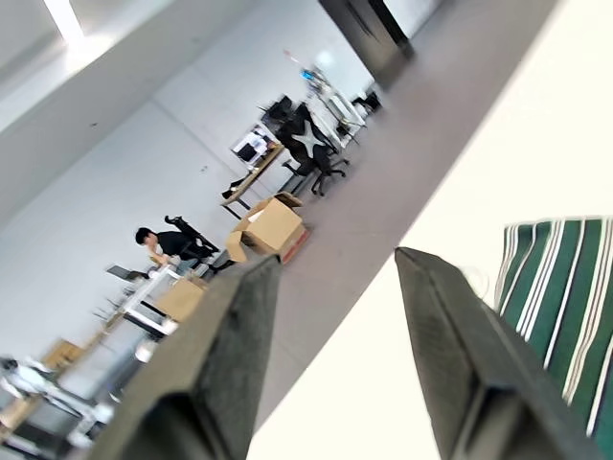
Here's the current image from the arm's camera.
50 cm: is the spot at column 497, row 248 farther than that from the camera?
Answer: no
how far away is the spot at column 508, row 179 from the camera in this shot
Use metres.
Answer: The spot at column 508, row 179 appears at a camera distance of 0.375 m.
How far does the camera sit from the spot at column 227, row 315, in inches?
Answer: Along the camera's viewing axis, the spot at column 227, row 315 is 2.5 in out.
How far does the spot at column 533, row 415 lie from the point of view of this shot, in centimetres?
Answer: In this image, the depth of the spot at column 533, row 415 is roughly 4.7 cm.
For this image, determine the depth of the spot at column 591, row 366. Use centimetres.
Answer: The spot at column 591, row 366 has a depth from the camera of 19.3 cm.
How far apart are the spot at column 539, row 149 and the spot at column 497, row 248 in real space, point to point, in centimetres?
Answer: The actual distance between the spot at column 539, row 149 and the spot at column 497, row 248 is close to 16.5 cm.
